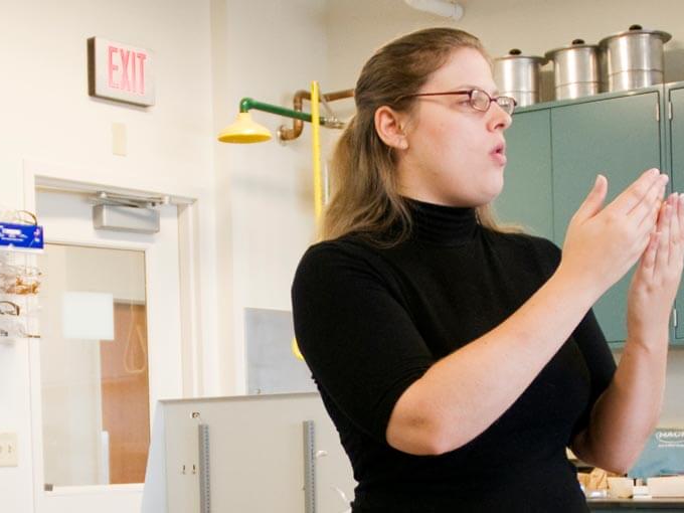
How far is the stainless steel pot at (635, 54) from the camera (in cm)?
577.3
